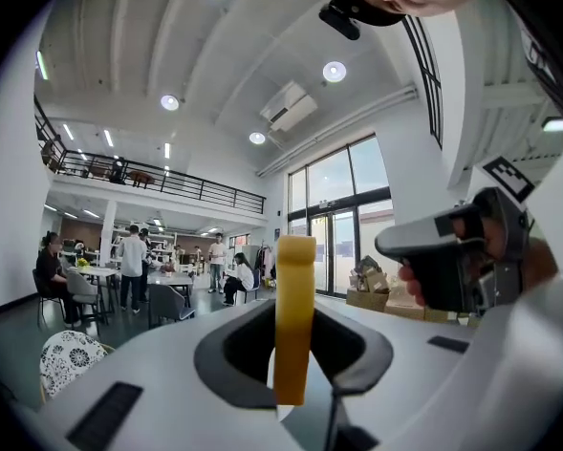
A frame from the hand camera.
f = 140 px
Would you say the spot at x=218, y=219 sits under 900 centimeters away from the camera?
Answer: yes
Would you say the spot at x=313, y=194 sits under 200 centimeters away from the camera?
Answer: no
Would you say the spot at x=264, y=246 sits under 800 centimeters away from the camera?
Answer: yes
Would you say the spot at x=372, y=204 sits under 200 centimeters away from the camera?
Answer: no
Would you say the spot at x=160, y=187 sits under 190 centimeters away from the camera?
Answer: no
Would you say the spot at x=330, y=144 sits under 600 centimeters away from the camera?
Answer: yes
